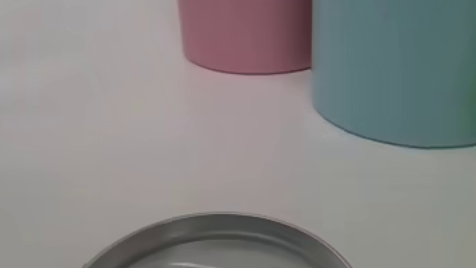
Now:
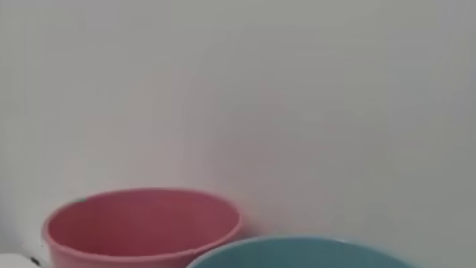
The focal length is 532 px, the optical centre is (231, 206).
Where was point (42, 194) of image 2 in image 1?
out of view
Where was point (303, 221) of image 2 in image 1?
out of view
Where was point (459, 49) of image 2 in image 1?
out of view
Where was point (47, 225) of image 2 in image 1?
out of view
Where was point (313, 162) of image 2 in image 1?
out of view
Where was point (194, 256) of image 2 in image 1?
out of view
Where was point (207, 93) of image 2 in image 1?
out of view
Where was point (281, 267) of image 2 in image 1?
out of view
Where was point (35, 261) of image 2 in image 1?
out of view
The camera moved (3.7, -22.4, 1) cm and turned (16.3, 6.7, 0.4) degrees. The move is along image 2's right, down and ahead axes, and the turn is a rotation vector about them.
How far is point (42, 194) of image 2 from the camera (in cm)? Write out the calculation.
Match in image 1: out of view, so can't triangulate
Depth by eye: about 77.2 cm
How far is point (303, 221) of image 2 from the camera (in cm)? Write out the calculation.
Match in image 1: out of view, so can't triangulate
Depth by eye: about 44.5 cm
